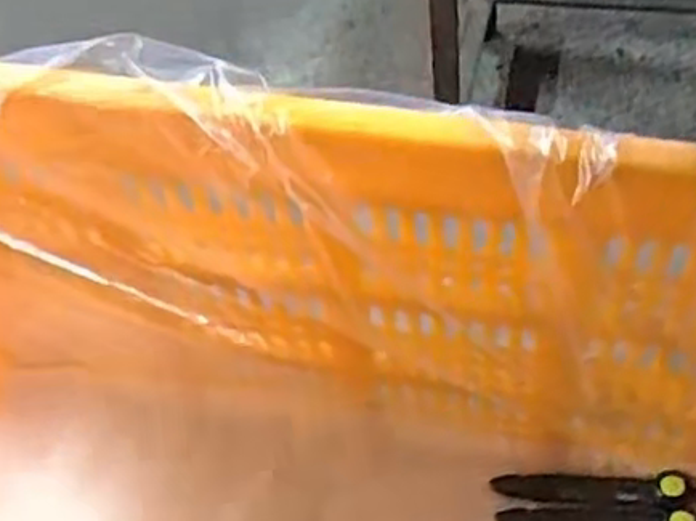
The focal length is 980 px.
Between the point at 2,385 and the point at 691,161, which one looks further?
the point at 2,385

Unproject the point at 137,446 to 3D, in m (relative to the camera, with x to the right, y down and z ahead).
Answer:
(-0.123, 0.110, 0.580)

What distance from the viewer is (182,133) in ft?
1.32

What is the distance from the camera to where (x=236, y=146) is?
0.39 m

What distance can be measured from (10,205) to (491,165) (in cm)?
23.1

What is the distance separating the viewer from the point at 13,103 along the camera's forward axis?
0.41 m

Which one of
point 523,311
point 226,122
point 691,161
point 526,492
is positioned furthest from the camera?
point 526,492

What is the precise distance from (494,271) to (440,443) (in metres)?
0.16

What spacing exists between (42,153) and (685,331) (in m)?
0.29

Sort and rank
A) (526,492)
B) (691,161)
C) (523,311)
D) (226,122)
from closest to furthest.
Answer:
(691,161)
(226,122)
(523,311)
(526,492)

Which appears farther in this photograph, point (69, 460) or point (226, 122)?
point (69, 460)

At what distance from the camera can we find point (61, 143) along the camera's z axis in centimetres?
42.4

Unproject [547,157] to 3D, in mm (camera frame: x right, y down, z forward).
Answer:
(74, -38, 365)

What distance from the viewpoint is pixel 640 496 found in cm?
53.2

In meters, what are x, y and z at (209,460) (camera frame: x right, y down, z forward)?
(-0.081, 0.118, 0.575)

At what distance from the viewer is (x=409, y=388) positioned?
0.53 metres

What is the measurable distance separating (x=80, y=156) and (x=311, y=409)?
212 millimetres

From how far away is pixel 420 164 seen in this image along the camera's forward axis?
0.38 metres

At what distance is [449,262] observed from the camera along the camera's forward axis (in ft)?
1.40

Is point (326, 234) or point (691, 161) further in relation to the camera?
point (326, 234)

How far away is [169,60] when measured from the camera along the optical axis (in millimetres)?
405

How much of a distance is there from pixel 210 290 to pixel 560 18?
2.564 feet

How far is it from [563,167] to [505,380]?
0.534ft
